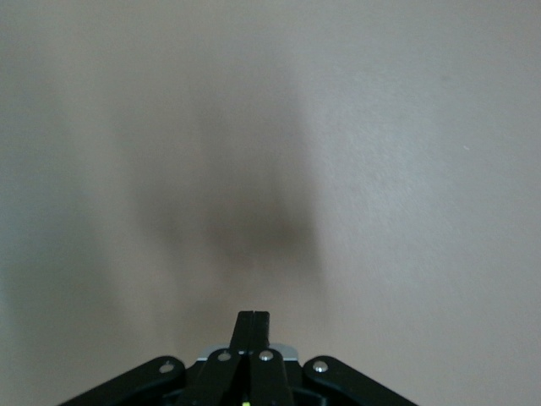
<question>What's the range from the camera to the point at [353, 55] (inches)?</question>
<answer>7.3 inches</answer>
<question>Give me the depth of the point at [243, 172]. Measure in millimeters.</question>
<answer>204 millimeters</answer>
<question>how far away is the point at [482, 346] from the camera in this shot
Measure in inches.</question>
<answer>8.0 inches</answer>
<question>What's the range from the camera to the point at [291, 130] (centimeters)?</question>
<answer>19.7 centimeters</answer>
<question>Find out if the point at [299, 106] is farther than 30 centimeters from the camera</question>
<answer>no</answer>
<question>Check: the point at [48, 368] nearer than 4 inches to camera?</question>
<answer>no</answer>
